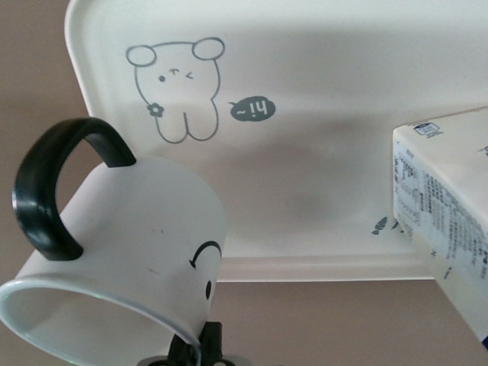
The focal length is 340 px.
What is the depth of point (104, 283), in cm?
12.2
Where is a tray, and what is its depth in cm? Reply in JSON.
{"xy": [275, 98], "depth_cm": 20.9}
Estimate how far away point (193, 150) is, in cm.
23.4
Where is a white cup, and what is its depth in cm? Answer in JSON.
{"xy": [118, 277], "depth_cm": 12.5}
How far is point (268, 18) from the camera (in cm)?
18.5
